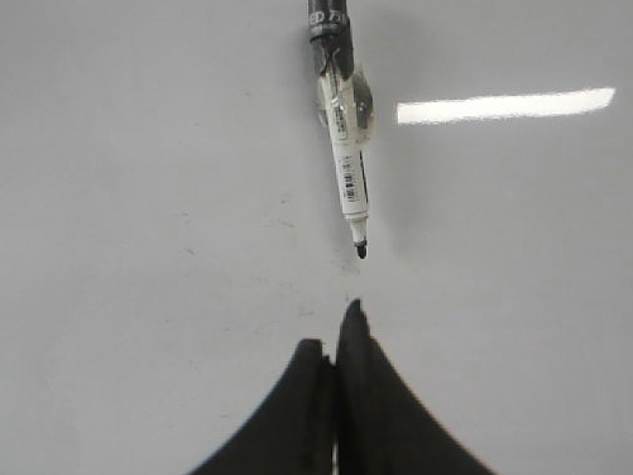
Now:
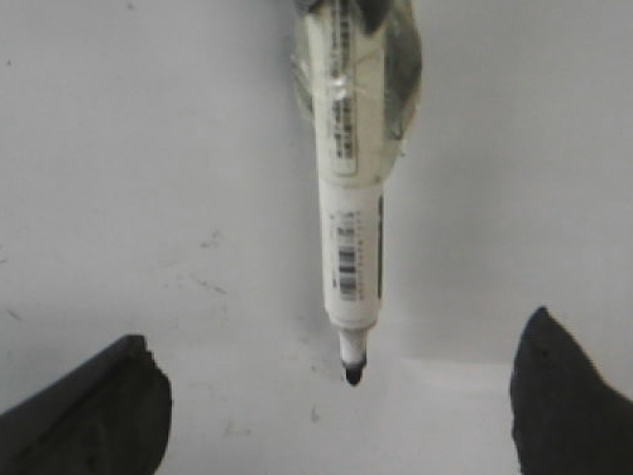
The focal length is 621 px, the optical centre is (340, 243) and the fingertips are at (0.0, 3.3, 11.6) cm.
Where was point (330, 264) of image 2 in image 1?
[341, 185]
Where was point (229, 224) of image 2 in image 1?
[294, 189]
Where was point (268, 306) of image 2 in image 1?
[316, 232]
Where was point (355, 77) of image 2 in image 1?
[341, 96]
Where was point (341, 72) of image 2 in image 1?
[336, 95]
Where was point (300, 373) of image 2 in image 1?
[336, 269]
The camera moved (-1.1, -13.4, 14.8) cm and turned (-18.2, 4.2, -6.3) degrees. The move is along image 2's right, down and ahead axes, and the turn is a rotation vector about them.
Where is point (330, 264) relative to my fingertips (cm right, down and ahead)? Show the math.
Same point in image 1: (341, 185)
Lens distortion: small
Without the rotation = (341, 185) rotated by (18.2, -4.2, 6.3) degrees = (312, -30)
Parallax in y = -30 − 264 = -294 px
Pixels from centre = -30 − 243 = -273 px
Depth = (focal length × move down − pixels from centre × move ahead) / parallax = (621 × (-13.4) − (-273) × 14.8) / (-294) = (-8321.4 − (-4040.4)) / (-294) = -4281 / (-294) = 14.6 cm
Right of the camera = (x − centre x) × depth / focal length = (330 − 340) × 14.6 / 621 = -0.2 cm
Down from the camera = (y − centre y) × depth / focal length = (264 − 243) × 14.6 / 621 = 0.5 cm
Offset = (right, down, depth) − fingertips = (-0.2, 0.5, 14.6) − (0.0, 3.3, 11.6) = (-0.2, -2.8, 3.0) cm
Would closing now pinch that exact spot? no
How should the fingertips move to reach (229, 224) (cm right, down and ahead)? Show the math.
Same point in image 1: (294, 189)
Lens distortion: small
Without the rotation = (294, 189) rotated by (18.2, -4.2, 6.3) degrees = (260, -32)
Parallax in y = -32 − 224 = -256 px
Pixels from centre = -32 − 243 = -275 px
Depth = (focal length × move down − pixels from centre × move ahead) / parallax = (621 × (-13.4) − (-275) × 14.8) / (-256) = (-8321.4 − (-4070)) / (-256) = -4251.4 / (-256) = 16.6 cm
Right of the camera = (x − centre x) × depth / focal length = (229 − 340) × 16.6 / 621 = -3.0 cm
Down from the camera = (y − centre y) × depth / focal length = (224 − 243) × 16.6 / 621 = -0.5 cm
Offset = (right, down, depth) − fingertips = (-3.0, -0.5, 16.6) − (0.0, 3.3, 11.6) = (-3.0, -3.8, 5.0) cm
Would closing now pinch that exact spot? no
